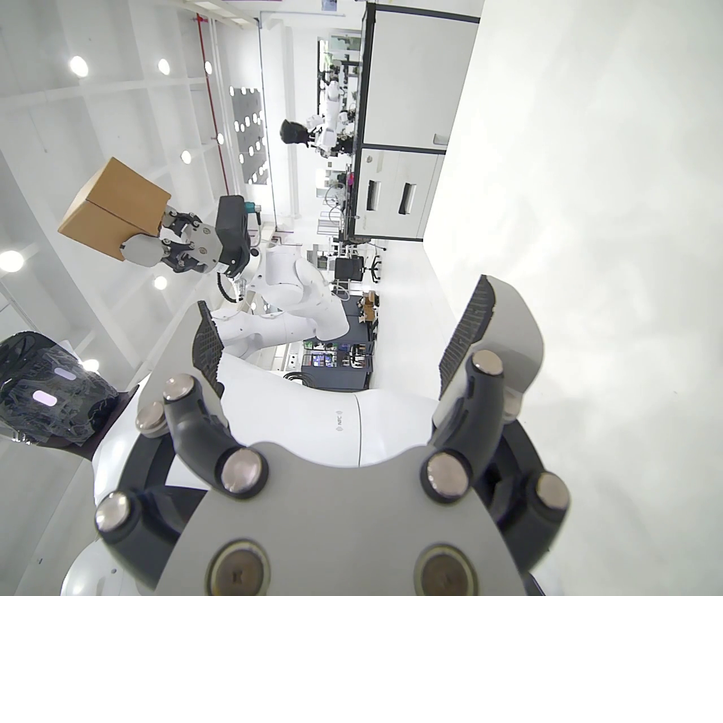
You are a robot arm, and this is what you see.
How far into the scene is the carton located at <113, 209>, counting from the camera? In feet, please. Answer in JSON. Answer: {"value_ft": 1.0}
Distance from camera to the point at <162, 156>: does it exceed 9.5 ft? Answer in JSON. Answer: {"value": true}
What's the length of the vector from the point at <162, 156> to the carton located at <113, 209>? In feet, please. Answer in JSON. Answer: {"value_ft": 19.5}
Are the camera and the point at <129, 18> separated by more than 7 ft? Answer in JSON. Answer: {"value": true}
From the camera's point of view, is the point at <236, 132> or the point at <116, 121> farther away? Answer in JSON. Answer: {"value": "point at <236, 132>"}
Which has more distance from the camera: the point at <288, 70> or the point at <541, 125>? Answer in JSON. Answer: {"value": "point at <288, 70>"}
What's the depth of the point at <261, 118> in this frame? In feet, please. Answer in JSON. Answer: {"value_ft": 20.1}
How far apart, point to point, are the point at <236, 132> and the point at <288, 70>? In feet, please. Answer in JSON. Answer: {"value_ft": 5.9}
